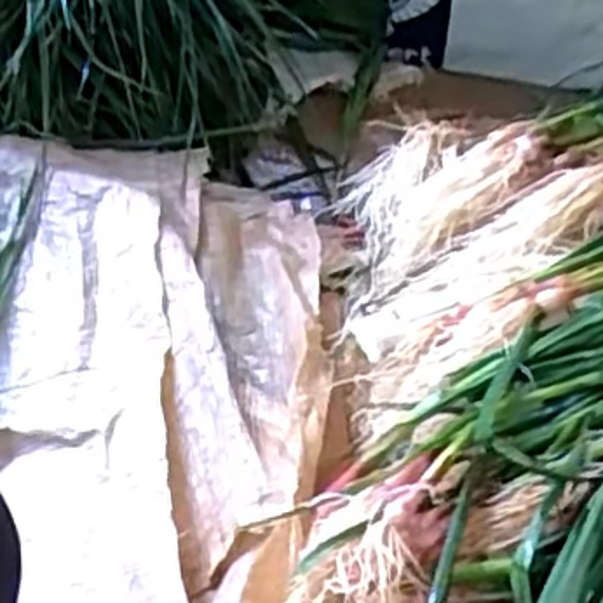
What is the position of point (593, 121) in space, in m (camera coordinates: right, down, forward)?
(0.235, -0.145, 0.865)

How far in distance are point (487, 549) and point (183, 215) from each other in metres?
0.488

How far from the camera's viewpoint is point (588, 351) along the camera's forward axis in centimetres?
58.1

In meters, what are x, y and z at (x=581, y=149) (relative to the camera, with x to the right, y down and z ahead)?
(0.215, -0.117, 0.826)

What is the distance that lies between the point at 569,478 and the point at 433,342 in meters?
0.136

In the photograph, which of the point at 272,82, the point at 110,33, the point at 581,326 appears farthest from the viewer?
the point at 272,82

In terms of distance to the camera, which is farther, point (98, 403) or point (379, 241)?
point (379, 241)

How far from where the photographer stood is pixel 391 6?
1235mm

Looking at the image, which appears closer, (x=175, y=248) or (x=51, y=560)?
(x=51, y=560)

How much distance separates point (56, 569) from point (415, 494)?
0.265 metres

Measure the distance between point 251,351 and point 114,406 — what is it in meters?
0.121

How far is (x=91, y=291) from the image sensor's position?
82.6 centimetres

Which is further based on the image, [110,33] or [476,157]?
[110,33]

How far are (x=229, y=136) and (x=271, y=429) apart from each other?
0.511 metres

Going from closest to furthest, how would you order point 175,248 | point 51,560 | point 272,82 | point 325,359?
point 51,560
point 325,359
point 175,248
point 272,82

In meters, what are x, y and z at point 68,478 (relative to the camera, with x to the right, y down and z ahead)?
(-0.160, 0.122, 0.711)

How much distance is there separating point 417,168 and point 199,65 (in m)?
0.324

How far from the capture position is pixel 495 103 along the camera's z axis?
1245 mm

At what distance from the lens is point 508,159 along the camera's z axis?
31.48 inches

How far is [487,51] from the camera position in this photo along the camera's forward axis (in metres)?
1.266

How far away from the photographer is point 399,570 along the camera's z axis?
0.498 metres

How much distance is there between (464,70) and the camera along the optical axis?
128.7cm

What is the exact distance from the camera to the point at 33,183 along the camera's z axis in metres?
0.915
